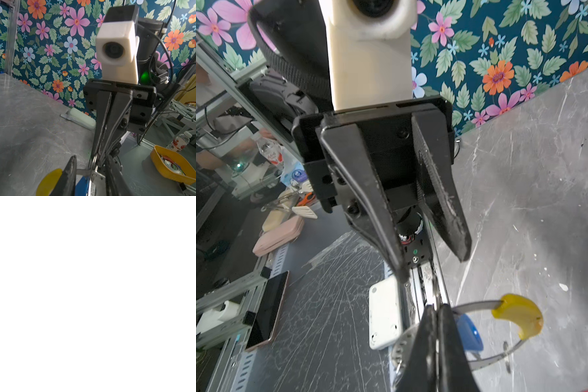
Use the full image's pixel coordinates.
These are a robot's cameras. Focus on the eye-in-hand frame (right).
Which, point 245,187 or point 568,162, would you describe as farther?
point 245,187

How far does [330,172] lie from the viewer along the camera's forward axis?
0.472 ft

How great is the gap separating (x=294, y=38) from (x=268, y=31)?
1.6cm

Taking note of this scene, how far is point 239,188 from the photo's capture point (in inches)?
49.36

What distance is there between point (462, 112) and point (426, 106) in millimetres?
636

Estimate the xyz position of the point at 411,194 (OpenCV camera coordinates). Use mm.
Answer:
(16, -1, 162)

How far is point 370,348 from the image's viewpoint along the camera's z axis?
1.418 feet

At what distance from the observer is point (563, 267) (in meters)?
0.322

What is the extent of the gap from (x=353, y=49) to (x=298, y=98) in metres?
0.168

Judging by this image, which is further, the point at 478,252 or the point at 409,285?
the point at 409,285

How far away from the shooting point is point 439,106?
0.149 m

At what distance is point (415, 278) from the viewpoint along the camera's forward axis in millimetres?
464

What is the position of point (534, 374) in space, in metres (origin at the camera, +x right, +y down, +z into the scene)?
(0.195, 0.232, 0.278)

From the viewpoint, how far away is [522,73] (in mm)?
625

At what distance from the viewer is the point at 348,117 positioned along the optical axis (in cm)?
13.1

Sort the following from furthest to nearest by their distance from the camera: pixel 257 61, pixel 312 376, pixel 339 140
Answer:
pixel 257 61 > pixel 312 376 > pixel 339 140

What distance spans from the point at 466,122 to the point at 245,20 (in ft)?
2.015
